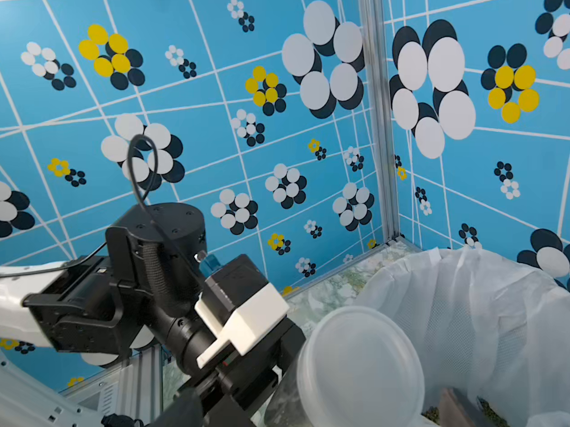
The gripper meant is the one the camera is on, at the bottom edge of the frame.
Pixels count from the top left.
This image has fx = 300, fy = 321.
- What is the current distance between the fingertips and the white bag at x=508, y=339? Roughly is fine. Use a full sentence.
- Right now, the white bag at x=508, y=339 is 40 cm from the gripper tips.
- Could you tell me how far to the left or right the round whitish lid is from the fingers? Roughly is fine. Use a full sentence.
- Measured left/right from the fingertips, the round whitish lid sits 2 cm right.
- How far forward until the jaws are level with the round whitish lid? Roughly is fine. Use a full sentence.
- The round whitish lid lies ahead of the gripper tips, along the gripper axis, by 3 cm.
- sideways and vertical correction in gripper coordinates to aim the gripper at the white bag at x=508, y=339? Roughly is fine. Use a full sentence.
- To center the white bag at x=508, y=339 on the tool axis, the gripper moves 25 cm right and 21 cm down.
